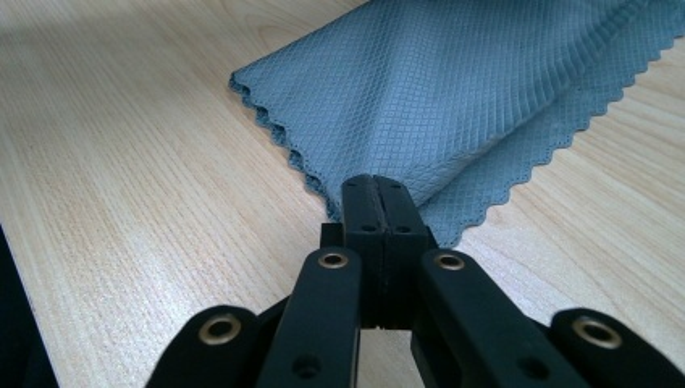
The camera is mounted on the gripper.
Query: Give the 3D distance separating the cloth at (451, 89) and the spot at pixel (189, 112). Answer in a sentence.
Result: The cloth at (451, 89) and the spot at pixel (189, 112) are 4.6 in apart.
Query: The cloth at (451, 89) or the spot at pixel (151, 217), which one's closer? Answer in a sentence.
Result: For the spot at pixel (151, 217) versus the cloth at (451, 89), closer to the camera is the spot at pixel (151, 217).
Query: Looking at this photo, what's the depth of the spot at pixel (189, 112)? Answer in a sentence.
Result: The distance from the camera to the spot at pixel (189, 112) is 6.1 in.
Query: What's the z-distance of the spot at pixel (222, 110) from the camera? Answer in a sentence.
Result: The image puts the spot at pixel (222, 110) at a depth of 6.1 in.
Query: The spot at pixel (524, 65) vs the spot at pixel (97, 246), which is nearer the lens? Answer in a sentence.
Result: Comparing how far the spot at pixel (524, 65) and the spot at pixel (97, 246) are from the camera, the nearer is the spot at pixel (97, 246).
